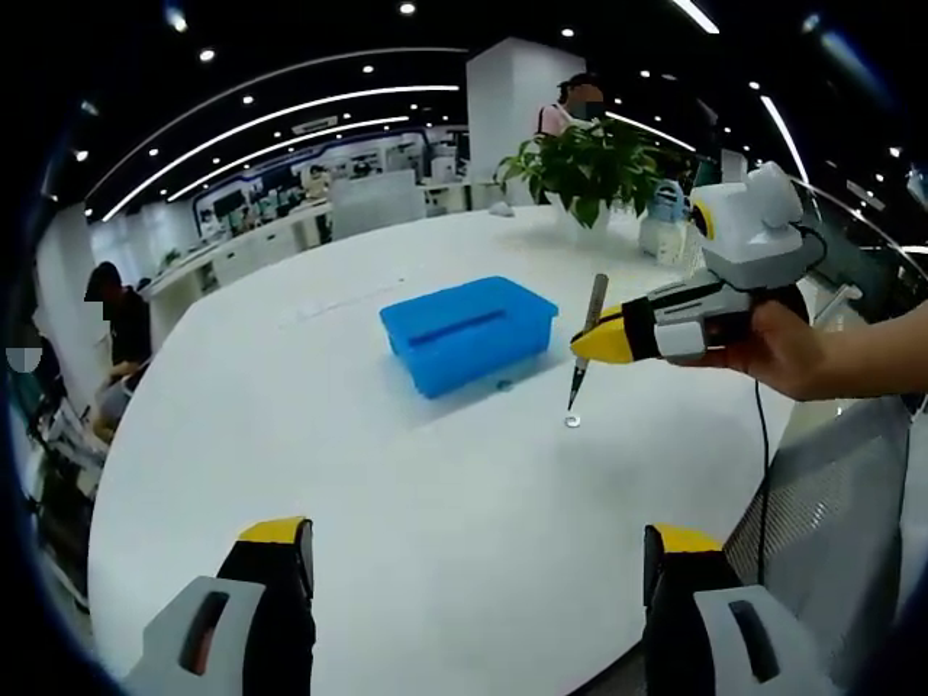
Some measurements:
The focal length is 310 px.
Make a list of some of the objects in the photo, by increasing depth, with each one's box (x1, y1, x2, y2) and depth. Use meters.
blue plastic box: [380, 277, 558, 399], 0.369 m
green potted plant: [496, 119, 661, 233], 0.482 m

